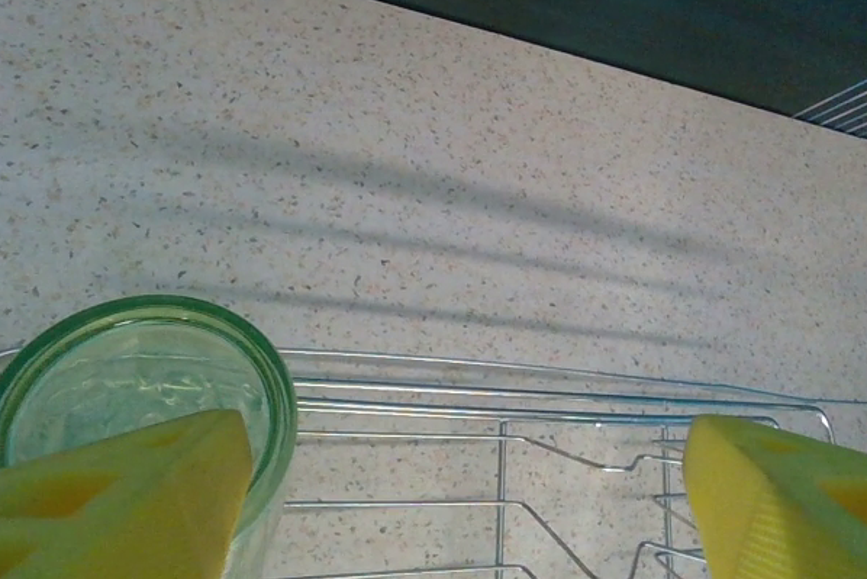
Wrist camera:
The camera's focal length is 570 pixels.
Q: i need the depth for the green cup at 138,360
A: 12.7cm.
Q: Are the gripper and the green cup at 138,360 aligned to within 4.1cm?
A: No.
